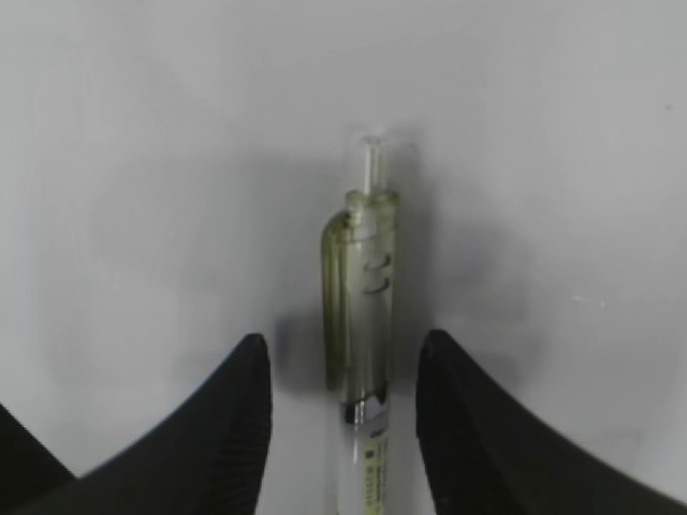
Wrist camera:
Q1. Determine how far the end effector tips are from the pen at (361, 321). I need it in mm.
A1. 15 millimetres

